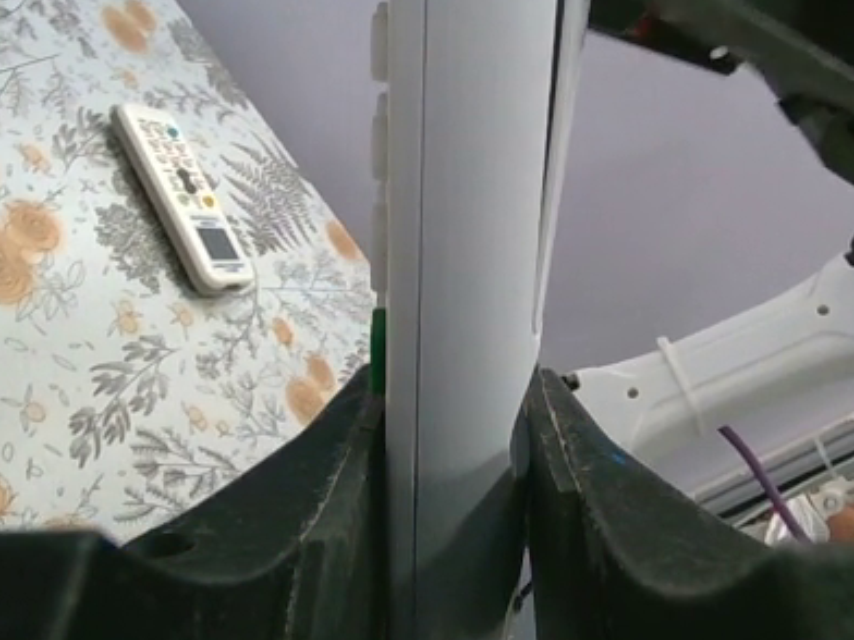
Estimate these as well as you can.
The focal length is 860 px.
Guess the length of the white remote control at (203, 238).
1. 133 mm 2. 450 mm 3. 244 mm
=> 1
